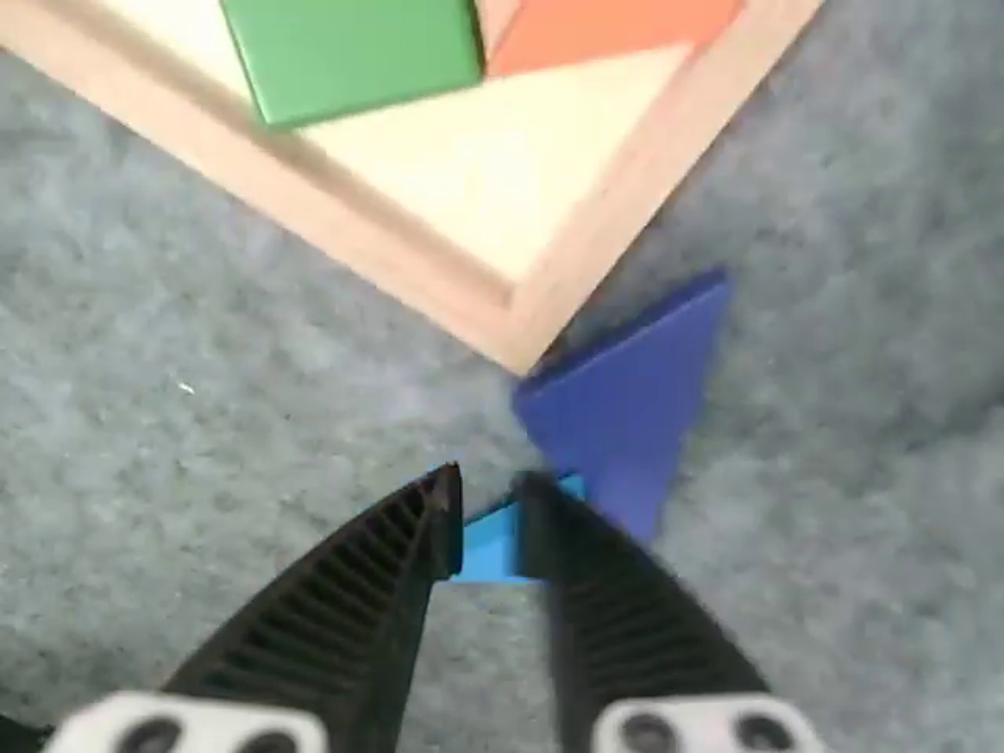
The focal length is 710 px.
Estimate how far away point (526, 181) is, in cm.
12.2
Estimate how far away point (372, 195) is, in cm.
12.4
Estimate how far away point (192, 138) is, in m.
0.115
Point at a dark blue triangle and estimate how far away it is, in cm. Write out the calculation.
Location: (628, 400)
Endpoints: (557, 362), (697, 410)
Size in the image = sqrt((697 - 557)^2 + (410 - 362)^2) = 148 px
True size: about 2.7 cm
Depth = focal length * true size / size in the image = 710 * 2.7 / 148 = 13.0 cm
